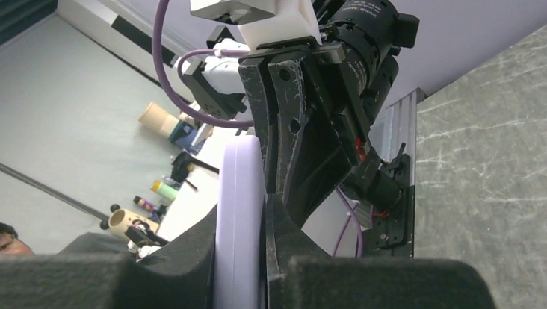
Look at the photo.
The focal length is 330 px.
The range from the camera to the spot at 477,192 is 48.0 cm.
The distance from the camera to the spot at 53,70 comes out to 295.2 cm.
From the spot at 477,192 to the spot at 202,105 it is 43.4 cm.
